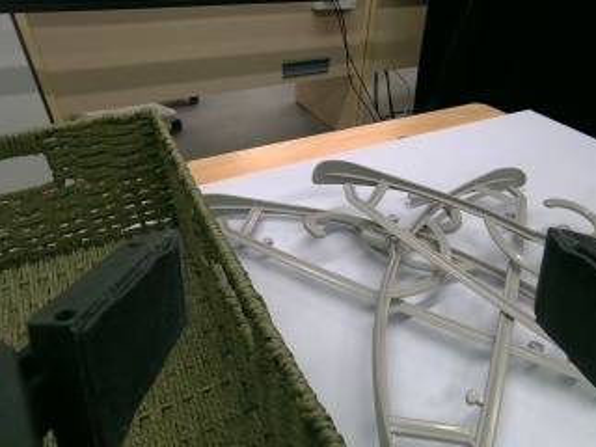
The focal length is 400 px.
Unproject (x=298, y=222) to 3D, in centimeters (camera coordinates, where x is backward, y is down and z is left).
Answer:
(-41.0, -0.1, -0.2)

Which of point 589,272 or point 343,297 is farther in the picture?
point 343,297

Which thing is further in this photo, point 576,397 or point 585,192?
point 585,192

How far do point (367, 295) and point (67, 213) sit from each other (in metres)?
0.257

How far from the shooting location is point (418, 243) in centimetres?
31.3

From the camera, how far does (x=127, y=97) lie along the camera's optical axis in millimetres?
1370

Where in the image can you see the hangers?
(427, 243)

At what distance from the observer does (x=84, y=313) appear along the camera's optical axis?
63 mm

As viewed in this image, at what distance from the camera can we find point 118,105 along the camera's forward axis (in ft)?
4.492

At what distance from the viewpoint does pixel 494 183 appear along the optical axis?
45.2 centimetres

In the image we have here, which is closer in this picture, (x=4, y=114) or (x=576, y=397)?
(x=576, y=397)

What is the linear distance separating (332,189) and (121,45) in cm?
112.7

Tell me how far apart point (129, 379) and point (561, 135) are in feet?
2.315

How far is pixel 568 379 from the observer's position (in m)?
0.273

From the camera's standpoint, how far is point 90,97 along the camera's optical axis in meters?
1.316

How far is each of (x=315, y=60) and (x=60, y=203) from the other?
142.2 centimetres

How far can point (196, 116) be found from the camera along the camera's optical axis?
2048 millimetres

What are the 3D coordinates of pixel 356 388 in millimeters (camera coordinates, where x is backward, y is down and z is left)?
(-266, 110, -39)
